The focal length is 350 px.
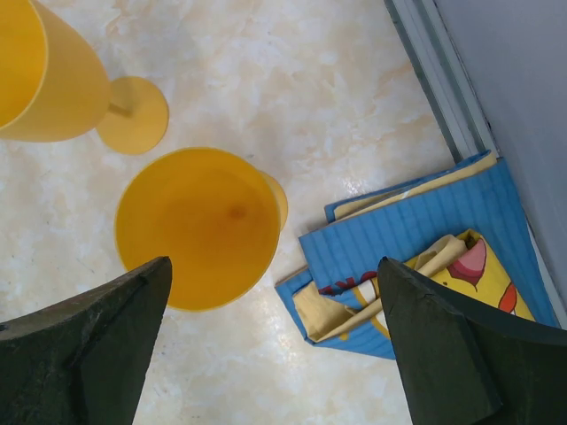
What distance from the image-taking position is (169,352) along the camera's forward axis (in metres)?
0.355

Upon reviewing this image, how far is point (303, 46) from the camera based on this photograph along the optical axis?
1.053 ft

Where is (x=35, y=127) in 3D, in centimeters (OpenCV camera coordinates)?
(-13.7, -4.9, 19.0)

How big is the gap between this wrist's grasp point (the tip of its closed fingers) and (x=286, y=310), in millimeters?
209

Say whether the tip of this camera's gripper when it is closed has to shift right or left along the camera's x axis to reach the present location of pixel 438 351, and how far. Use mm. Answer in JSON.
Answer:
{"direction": "right", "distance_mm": 46}

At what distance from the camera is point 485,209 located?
0.983 ft

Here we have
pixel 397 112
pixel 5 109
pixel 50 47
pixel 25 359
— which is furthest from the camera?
pixel 397 112

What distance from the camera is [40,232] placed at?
35.2cm

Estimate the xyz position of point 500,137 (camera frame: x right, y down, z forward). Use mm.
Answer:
(200, -72, 318)

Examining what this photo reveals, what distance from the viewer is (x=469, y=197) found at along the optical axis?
0.298m

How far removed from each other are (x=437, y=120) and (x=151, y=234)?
0.880 ft

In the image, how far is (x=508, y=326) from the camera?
7.6 centimetres

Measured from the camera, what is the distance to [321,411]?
0.351 metres

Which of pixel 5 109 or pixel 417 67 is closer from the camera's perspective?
pixel 5 109

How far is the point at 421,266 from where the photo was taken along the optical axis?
0.298 meters

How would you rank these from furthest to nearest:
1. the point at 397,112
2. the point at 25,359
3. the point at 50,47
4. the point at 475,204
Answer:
the point at 397,112 > the point at 475,204 > the point at 50,47 > the point at 25,359

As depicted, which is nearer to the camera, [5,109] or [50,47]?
[50,47]

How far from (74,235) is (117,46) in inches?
7.56

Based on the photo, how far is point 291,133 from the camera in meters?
0.329

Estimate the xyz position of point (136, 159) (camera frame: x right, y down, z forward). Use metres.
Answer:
(-0.144, -0.055, 0.340)

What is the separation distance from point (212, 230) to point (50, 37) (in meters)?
0.141

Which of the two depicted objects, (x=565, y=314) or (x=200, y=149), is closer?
(x=200, y=149)

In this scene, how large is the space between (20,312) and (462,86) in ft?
1.619

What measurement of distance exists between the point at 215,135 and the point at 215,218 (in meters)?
0.115

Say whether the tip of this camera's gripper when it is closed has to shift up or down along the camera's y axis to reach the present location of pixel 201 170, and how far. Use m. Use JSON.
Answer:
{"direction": "up", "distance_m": 0.046}

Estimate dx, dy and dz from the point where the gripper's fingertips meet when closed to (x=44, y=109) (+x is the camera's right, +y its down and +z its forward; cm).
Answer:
(-12.2, -7.6, 3.2)

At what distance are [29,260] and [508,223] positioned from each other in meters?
0.464
